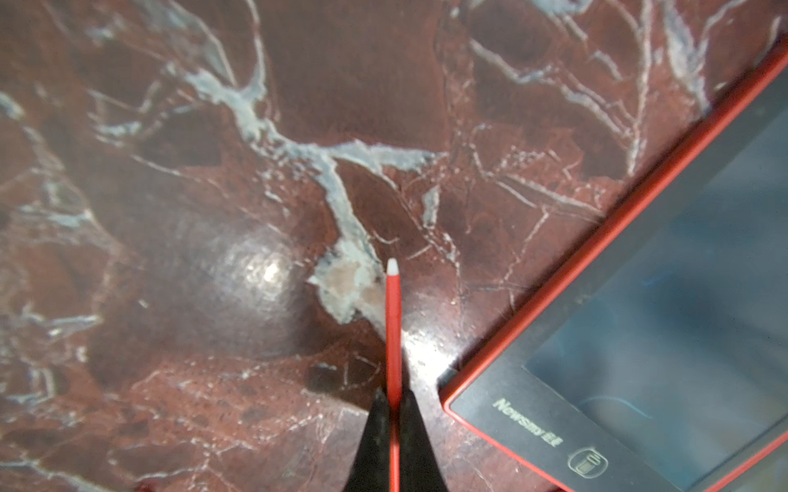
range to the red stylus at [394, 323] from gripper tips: 3.2 cm
